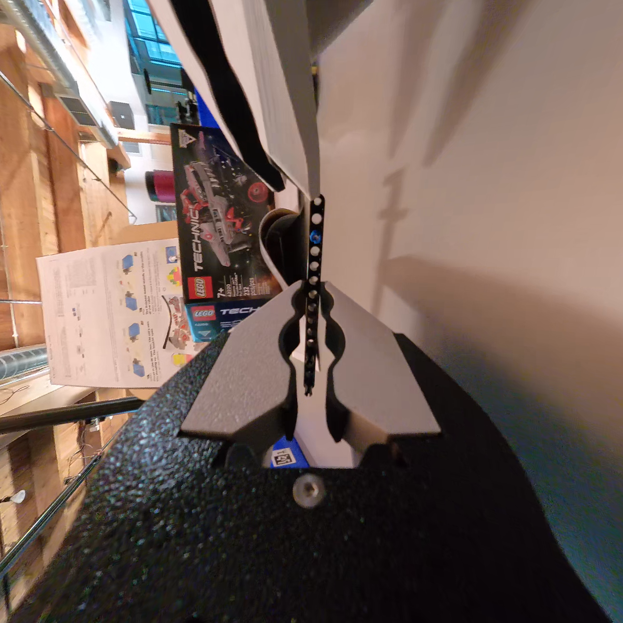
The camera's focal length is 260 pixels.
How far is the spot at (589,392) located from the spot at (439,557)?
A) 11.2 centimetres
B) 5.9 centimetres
B)
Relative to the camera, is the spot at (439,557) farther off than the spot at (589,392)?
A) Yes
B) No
B)
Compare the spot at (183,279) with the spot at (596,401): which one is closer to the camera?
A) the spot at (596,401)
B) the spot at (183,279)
A)
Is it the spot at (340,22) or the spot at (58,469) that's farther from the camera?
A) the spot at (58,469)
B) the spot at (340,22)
A)
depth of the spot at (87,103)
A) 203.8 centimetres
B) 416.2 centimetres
B)
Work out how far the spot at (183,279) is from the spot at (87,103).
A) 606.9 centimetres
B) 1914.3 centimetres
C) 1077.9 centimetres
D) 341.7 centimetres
A)
